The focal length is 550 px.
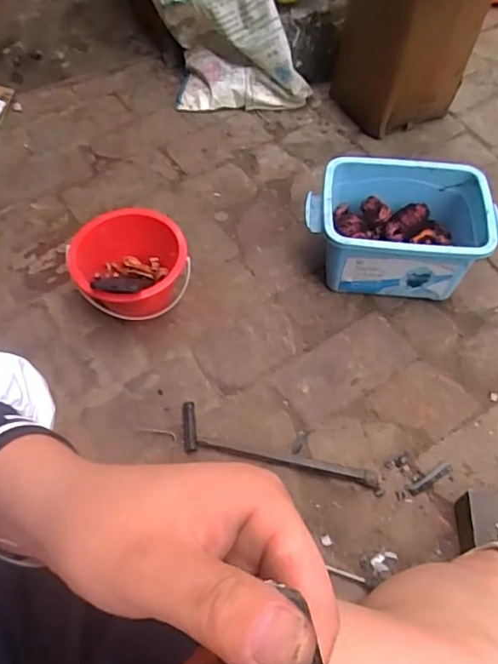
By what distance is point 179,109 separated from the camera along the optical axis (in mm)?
1236

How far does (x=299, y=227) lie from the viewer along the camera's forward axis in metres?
1.042

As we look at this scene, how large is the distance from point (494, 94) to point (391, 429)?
2.748ft

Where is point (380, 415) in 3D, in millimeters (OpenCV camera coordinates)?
(202, 129, 852)

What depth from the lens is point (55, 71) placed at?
1308 mm

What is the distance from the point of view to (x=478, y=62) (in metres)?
1.262

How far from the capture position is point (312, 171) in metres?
1.127

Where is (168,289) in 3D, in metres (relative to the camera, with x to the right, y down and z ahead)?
(-0.130, -0.068, 0.886)

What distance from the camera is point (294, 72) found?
1.148m

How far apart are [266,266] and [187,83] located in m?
0.526

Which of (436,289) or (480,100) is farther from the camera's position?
(480,100)

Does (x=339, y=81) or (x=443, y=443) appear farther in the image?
(x=339, y=81)

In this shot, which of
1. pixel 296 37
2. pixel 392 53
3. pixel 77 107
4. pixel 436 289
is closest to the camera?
pixel 436 289

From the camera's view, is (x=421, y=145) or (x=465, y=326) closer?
(x=465, y=326)

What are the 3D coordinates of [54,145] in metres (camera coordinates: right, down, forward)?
(-0.427, -0.408, 1.197)

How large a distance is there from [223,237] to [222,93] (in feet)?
1.213

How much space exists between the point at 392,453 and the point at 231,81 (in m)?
0.836

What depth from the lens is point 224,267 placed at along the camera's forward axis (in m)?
1.002

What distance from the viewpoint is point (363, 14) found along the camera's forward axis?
3.242 feet

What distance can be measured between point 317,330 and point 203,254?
0.847ft

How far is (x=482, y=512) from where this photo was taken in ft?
2.376

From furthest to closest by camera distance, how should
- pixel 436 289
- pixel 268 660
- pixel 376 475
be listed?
pixel 436 289
pixel 376 475
pixel 268 660

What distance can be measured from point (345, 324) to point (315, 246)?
16.8cm
